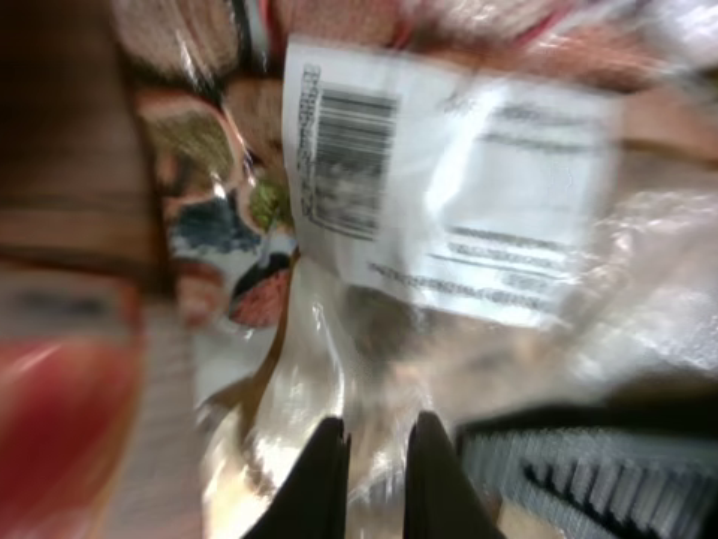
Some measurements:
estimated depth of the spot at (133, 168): 7.8 centimeters.
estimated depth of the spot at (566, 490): 12.0 centimeters.
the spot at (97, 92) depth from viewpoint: 7.0 centimeters.
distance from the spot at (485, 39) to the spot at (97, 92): 6.9 centimeters.
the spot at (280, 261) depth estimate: 10.6 centimeters.
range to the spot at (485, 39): 9.3 centimeters.
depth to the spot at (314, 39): 8.6 centimeters.
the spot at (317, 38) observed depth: 8.6 centimeters.
